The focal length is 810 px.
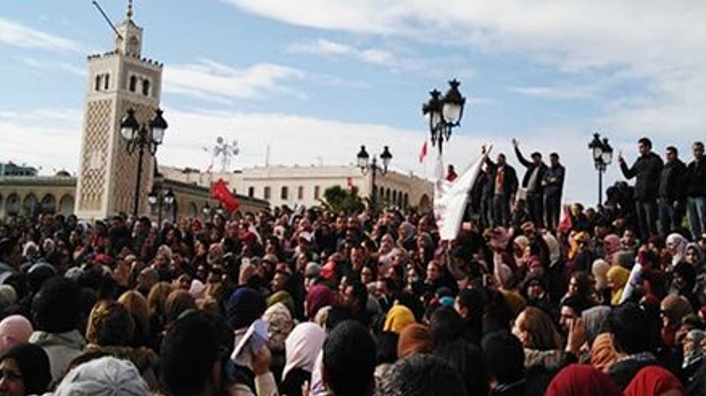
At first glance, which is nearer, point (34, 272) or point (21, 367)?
point (21, 367)

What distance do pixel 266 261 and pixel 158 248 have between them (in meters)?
3.72

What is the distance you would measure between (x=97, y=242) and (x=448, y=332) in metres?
10.9

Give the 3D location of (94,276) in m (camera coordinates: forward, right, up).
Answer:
(7.90, -2.48, -0.75)

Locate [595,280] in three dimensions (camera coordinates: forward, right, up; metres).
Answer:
(8.88, 2.67, -0.91)

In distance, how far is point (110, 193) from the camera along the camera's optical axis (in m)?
66.5

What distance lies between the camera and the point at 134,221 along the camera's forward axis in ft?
57.8

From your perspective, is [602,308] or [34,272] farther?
[34,272]

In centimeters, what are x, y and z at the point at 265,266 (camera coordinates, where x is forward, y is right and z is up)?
(1010, -108, -84)

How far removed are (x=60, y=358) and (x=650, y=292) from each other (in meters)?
5.51

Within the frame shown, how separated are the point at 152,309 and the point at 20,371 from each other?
2671 millimetres

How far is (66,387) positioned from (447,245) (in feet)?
25.9

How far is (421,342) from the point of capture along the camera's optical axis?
4794 mm

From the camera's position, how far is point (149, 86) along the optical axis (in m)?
45.6

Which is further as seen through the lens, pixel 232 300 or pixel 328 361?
pixel 232 300

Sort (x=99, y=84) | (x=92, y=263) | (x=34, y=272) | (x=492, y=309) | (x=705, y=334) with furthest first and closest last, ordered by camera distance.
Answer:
(x=99, y=84) > (x=92, y=263) > (x=34, y=272) > (x=492, y=309) > (x=705, y=334)

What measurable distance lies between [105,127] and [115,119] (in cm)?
259

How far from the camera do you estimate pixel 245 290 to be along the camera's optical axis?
6103mm

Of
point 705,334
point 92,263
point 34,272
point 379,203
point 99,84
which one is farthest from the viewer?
point 379,203

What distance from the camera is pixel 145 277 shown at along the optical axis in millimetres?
8887

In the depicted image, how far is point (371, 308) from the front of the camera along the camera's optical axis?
25.8 feet

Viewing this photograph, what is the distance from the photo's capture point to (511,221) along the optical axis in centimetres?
1711

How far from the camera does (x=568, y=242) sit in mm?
13689
